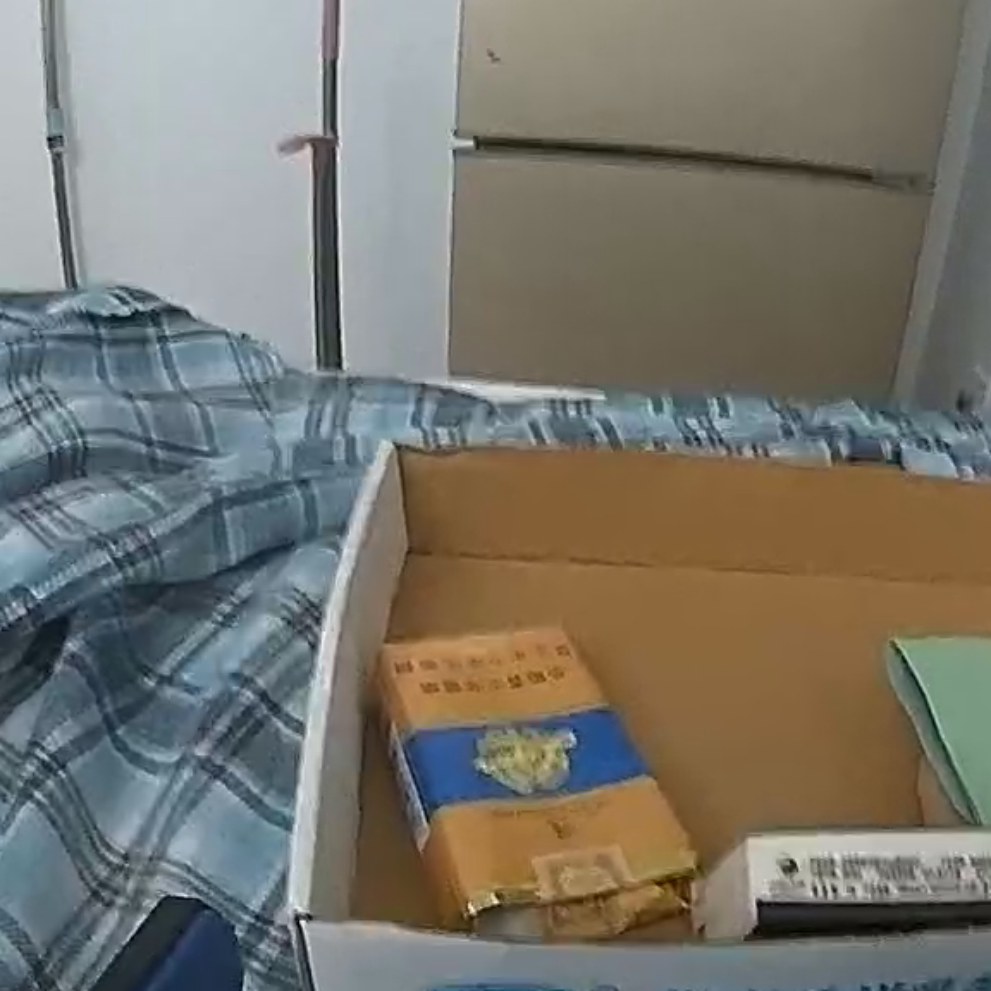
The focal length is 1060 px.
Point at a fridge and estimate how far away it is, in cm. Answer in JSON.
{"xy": [675, 150], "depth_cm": 103.7}
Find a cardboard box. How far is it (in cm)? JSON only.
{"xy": [733, 601], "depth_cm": 33.2}
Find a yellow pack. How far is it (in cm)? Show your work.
Position in the image: (532, 802)
Edges: (407, 817), (637, 749)
Apparent span = √((637 − 407)² + (817 − 749)²) = 240 px
True span ≈ 5.6 cm
Depth = focal length × true span / apparent span = 1060 × 5.6 / 240 = 24.7 cm
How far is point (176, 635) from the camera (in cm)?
28.8
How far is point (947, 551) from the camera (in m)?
0.352
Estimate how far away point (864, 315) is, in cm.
115.6
